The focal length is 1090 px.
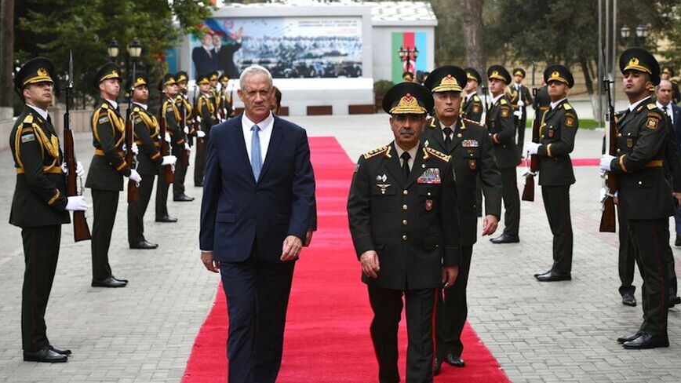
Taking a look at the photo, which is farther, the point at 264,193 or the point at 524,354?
the point at 524,354

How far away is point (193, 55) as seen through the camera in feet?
185

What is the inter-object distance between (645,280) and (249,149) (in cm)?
346

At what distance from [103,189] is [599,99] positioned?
96.0 feet

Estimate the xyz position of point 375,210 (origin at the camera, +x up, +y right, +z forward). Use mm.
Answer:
(-115, 208, 6531)

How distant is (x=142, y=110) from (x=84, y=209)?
5571mm

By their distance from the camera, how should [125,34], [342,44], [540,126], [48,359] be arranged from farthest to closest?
[342,44]
[125,34]
[540,126]
[48,359]

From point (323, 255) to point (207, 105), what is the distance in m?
8.99

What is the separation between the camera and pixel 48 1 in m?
39.5

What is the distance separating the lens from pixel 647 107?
8.23m

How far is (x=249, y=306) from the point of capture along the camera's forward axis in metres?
6.52

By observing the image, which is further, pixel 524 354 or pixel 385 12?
pixel 385 12

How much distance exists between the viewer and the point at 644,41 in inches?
1599

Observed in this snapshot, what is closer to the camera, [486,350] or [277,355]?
[277,355]

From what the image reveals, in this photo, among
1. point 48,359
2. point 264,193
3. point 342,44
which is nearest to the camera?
point 264,193

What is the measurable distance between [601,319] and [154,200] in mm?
11191

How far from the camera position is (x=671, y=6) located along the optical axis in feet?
174

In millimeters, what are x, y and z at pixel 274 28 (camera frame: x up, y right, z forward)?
(8388, -3375, 56372)

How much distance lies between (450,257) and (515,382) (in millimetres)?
1220

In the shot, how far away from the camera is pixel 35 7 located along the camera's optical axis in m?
40.3

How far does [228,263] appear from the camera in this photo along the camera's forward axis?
6.61m

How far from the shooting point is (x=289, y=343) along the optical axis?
8.33 metres

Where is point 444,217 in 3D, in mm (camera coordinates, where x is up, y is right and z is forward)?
(-158, 624, 6566)
